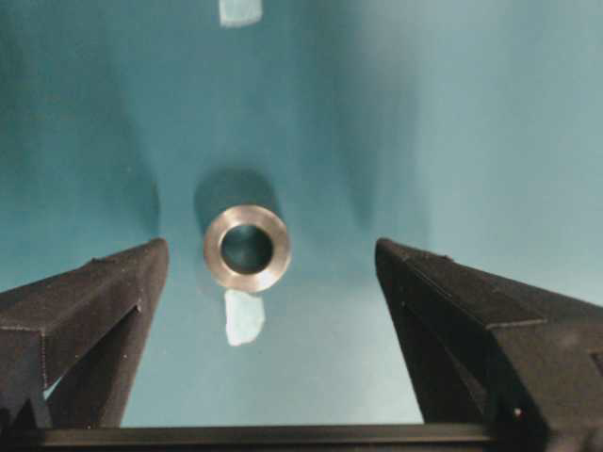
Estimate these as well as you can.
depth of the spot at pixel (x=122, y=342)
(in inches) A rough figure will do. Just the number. 5
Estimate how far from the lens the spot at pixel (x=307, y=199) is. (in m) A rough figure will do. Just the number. 0.16
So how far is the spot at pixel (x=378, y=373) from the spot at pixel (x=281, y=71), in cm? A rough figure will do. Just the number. 9
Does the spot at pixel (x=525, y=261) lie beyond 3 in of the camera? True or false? true
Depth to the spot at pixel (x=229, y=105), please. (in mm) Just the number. 155
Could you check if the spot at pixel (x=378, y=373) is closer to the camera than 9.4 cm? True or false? false
